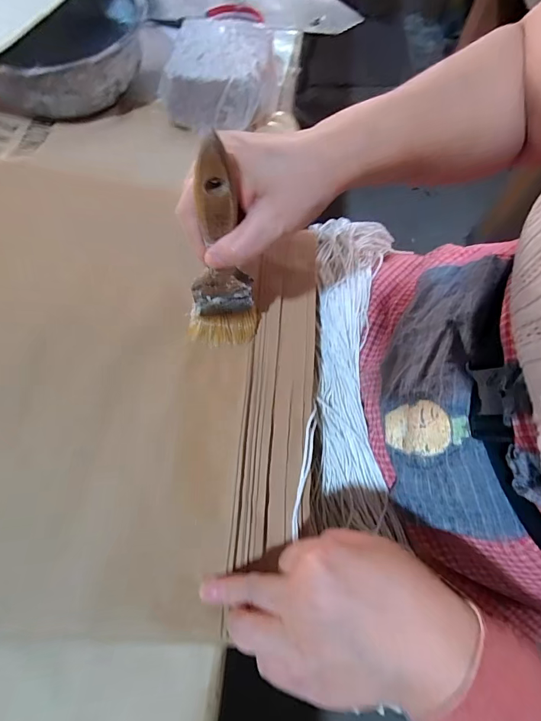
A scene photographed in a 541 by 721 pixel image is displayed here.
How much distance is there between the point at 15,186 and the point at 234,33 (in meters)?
0.32

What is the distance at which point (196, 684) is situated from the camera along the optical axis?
9.58 inches

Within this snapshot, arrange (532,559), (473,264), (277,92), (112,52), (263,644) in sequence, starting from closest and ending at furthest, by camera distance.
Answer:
(263,644) < (532,559) < (473,264) < (112,52) < (277,92)

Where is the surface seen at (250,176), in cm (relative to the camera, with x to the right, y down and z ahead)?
(-1.2, -10.4, 20.8)

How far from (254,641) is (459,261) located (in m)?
0.40

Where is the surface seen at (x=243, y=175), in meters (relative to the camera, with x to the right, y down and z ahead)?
(-0.015, -0.104, 0.207)

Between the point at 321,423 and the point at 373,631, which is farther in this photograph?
the point at 321,423

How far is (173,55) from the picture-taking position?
1.391 ft

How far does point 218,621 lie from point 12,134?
55.6 centimetres

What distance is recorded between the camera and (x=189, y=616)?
231 mm

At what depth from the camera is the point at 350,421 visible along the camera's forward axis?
0.36 meters

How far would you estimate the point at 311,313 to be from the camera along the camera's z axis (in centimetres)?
36.4

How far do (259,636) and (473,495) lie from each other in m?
0.17

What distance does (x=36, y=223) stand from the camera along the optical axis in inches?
15.23

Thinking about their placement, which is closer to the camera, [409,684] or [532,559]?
[409,684]

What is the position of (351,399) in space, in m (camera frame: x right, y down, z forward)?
(0.080, 0.039, 0.363)

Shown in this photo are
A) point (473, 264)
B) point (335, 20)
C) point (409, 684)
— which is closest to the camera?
point (409, 684)

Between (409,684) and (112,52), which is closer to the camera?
(409,684)

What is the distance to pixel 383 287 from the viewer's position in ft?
1.37

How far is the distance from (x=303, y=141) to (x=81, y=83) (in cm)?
34.8

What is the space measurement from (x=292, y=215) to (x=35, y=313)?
34.2 centimetres

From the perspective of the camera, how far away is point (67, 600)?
0.23 metres

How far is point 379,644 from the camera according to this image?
0.579ft
